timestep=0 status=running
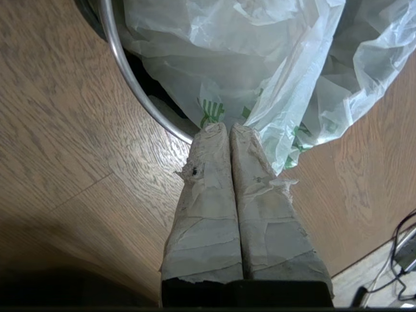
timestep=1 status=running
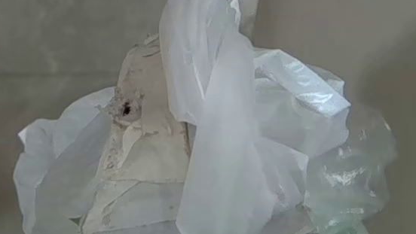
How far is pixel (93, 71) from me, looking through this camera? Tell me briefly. Pixel (93, 71) sits about 956mm away.
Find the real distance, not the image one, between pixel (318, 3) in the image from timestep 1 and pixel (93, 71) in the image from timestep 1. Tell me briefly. They're about 581mm apart.
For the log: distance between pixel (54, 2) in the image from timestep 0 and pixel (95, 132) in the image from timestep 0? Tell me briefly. They're about 188mm apart.
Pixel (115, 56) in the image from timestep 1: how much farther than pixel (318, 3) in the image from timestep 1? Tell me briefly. Around 479mm, I think.
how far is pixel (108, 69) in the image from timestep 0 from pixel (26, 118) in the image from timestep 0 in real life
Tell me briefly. Best guess: 134mm.
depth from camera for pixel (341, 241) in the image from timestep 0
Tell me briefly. It's 864mm away.
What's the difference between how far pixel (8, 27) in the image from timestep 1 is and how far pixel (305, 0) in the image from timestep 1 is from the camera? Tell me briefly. Around 462mm, I think.
